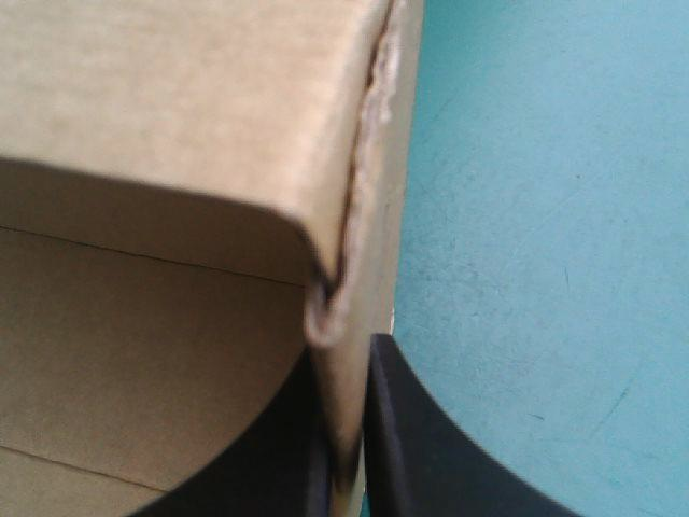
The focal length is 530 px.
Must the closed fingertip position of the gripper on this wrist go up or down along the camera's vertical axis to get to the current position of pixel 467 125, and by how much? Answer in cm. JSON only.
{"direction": "up", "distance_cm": 9.1}

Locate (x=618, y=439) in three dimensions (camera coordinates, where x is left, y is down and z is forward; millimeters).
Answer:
(-114, 86, 224)

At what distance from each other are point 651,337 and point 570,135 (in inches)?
4.30

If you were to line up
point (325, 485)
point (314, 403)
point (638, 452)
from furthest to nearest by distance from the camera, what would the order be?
point (638, 452) > point (314, 403) > point (325, 485)

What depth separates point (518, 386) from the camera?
235mm

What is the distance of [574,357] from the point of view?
23.8cm

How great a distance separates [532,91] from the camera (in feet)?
0.971

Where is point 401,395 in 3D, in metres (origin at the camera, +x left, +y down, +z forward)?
(-0.010, 0.028, 0.091)

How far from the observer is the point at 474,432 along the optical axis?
0.749 ft

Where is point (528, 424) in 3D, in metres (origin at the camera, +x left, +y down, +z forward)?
(-0.079, 0.081, 0.228)

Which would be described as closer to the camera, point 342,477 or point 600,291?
point 342,477

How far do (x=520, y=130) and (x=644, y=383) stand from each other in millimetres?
136

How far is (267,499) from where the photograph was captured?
0.203 ft

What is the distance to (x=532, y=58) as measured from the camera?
0.999ft

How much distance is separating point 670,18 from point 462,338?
0.747ft

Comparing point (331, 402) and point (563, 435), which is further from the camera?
point (563, 435)

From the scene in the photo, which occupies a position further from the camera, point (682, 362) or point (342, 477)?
point (682, 362)

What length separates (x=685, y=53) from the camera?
0.980 feet

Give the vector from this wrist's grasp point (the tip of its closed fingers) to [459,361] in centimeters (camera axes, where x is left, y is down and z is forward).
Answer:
(-5.1, 2.5, 11.8)

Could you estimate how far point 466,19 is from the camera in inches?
12.57

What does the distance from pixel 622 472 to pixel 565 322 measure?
0.208ft

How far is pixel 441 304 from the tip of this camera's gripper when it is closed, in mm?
137

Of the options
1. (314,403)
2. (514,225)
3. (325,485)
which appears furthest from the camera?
(514,225)

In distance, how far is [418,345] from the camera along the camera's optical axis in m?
0.244

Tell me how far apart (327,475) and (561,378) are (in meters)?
0.192

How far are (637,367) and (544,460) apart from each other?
0.193 feet

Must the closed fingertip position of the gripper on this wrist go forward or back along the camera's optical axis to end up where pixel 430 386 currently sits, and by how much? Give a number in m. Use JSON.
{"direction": "forward", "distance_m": 0.115}
